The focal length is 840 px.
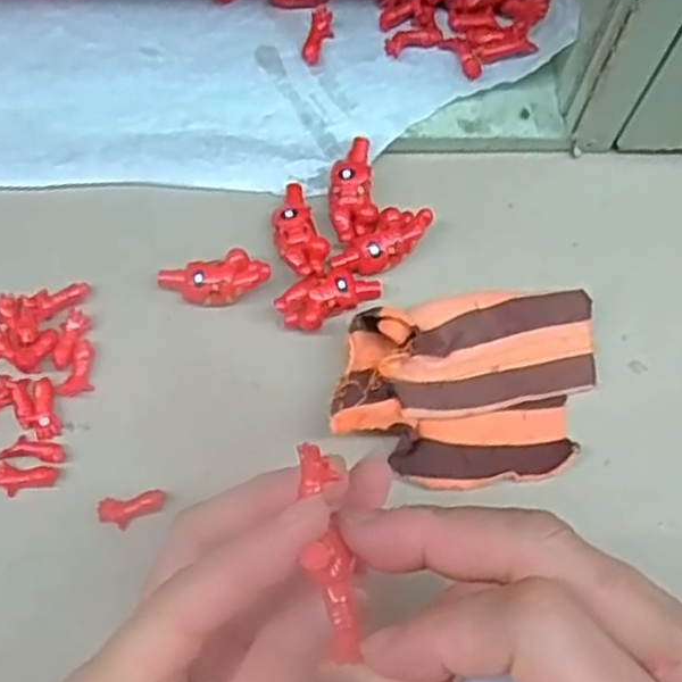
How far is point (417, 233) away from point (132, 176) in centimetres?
11.8

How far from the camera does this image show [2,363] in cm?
31.6

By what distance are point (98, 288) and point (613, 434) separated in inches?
8.14

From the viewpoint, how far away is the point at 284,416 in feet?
1.020

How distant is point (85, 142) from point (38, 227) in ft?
0.129

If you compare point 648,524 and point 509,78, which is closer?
point 648,524

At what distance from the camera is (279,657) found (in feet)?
0.663

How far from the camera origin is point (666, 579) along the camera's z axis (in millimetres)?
306

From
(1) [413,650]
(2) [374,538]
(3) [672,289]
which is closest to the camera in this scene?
(1) [413,650]

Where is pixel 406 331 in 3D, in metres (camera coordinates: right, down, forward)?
(0.024, -0.003, 0.306)

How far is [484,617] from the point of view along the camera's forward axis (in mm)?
166

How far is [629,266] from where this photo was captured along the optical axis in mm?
340

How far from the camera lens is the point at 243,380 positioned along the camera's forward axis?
0.318m

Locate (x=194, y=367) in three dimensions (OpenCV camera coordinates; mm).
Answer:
(-56, 10, 321)

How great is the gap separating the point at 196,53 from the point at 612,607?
0.890ft

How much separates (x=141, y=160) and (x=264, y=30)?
75 millimetres

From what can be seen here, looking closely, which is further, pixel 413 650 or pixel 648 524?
pixel 648 524

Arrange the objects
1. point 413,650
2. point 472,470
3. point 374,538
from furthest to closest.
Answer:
point 472,470
point 374,538
point 413,650

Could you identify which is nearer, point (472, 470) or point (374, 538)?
point (374, 538)

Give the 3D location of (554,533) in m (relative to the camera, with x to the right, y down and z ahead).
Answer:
(0.047, 0.042, 0.183)

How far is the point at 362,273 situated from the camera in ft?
1.081

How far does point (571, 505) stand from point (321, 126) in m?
0.177

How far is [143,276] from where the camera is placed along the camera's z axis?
0.333 m
